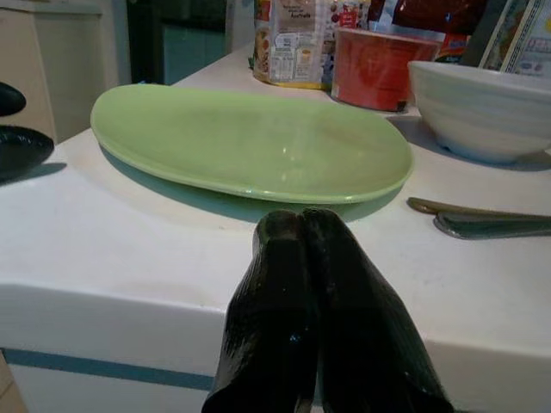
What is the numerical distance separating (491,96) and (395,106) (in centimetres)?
18.0

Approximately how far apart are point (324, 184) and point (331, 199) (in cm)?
4.5

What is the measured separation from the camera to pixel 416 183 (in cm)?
23.2

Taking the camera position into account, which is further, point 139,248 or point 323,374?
point 139,248

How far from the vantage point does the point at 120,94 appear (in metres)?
0.270

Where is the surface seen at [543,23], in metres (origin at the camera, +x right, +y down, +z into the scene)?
(0.294, -0.197, 0.380)

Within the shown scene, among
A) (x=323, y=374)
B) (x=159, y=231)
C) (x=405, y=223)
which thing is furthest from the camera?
(x=405, y=223)

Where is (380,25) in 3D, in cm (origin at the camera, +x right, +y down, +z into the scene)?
(14.9, -25.1, 48.7)

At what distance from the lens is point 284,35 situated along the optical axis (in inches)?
18.25

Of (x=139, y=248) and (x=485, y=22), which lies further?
(x=485, y=22)

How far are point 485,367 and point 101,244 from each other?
14.2cm

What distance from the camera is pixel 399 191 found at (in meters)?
0.218

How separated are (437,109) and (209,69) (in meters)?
0.380

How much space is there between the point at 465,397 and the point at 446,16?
1.538ft

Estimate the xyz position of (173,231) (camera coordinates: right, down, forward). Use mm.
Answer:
(-42, 12, 147)

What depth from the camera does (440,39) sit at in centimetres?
44.6

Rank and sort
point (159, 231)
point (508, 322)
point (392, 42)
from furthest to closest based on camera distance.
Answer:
point (392, 42) → point (159, 231) → point (508, 322)

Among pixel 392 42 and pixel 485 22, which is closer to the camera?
pixel 392 42

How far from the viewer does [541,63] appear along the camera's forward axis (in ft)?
1.297

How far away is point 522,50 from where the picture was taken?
1.300 ft

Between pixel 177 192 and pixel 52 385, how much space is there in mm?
104

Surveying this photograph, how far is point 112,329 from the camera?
11.7cm

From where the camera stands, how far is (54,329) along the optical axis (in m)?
0.118
